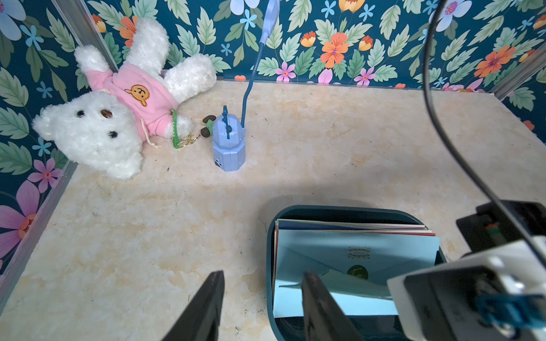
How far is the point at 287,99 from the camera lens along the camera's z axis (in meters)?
0.525

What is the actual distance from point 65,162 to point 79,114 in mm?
176

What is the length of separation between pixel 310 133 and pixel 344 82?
25.7cm

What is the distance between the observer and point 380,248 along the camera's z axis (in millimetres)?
249

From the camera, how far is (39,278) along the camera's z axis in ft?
0.846

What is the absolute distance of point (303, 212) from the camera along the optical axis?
0.960 feet

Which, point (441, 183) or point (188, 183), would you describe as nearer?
point (188, 183)

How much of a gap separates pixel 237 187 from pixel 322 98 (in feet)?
1.125

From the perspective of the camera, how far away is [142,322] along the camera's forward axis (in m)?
0.247

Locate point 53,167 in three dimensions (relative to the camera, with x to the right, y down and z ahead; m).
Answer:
(-0.428, -0.006, 0.360)

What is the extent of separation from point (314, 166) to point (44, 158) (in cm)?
51.8

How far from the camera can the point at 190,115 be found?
1.485ft

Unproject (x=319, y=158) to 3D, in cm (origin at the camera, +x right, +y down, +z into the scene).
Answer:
(10.1, -2.4, 42.8)

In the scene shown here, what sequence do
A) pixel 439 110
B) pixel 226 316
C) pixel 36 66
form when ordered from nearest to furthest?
pixel 226 316, pixel 36 66, pixel 439 110

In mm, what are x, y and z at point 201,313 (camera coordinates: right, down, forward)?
(-22, 42, 59)

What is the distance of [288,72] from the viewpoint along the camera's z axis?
0.564 meters

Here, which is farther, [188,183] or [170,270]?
[188,183]

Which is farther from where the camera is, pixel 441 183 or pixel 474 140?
pixel 474 140

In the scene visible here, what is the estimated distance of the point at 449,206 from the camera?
15.75 inches

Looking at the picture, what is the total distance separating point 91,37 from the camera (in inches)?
17.22

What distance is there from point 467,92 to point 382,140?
454mm

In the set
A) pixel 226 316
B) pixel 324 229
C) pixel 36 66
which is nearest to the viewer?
pixel 226 316

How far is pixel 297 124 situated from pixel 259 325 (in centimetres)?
38.2
